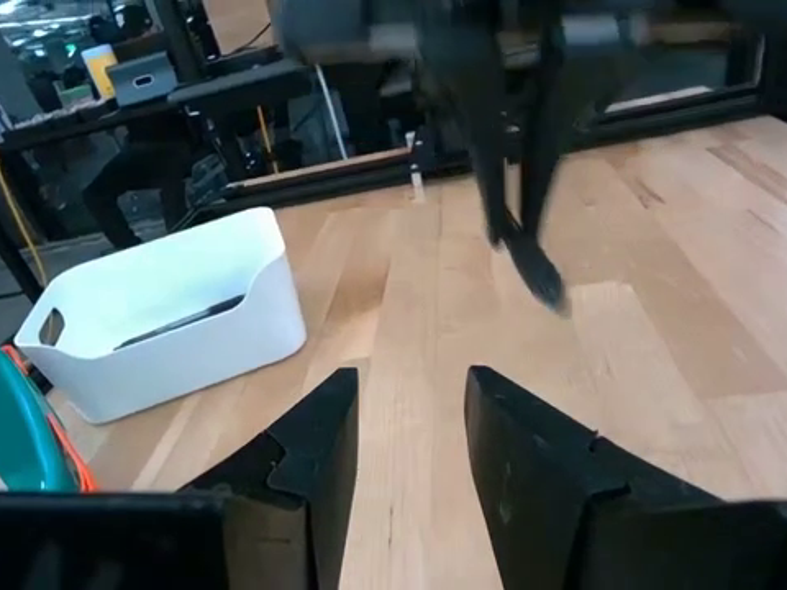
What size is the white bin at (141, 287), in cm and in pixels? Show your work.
Real size ≈ 18.2 cm
Edges: (34, 363), (290, 277)
Size in pixels = √((290 − 34)² + (363 − 277)²) = 270 px
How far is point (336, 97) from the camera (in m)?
1.059
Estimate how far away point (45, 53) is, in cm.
220.9
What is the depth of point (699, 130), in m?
0.613
